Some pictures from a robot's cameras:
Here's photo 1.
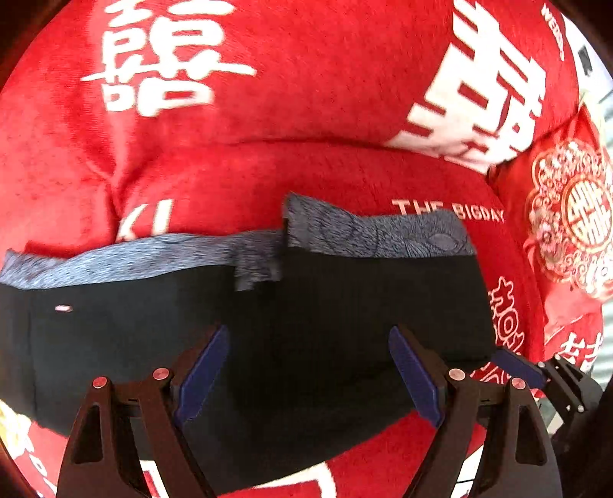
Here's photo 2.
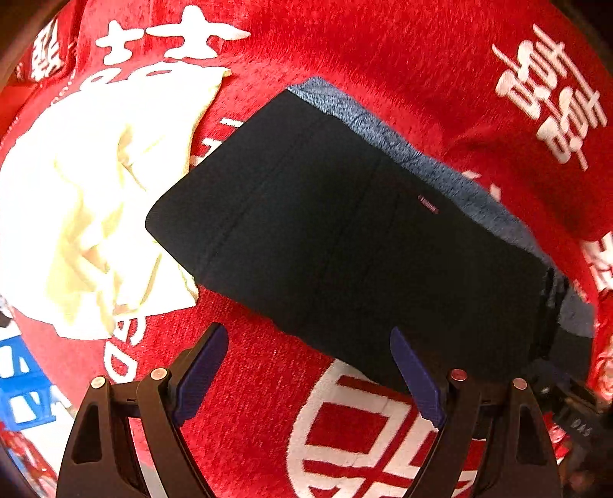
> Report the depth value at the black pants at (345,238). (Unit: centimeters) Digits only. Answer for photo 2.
15.1
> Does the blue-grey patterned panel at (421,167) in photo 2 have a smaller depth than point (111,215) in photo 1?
Yes
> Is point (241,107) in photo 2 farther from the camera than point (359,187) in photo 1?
No
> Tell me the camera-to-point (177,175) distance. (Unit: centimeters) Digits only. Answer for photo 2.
15.2
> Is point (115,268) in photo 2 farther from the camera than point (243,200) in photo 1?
No
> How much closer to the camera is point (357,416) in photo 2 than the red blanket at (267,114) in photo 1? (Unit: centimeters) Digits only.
3.6
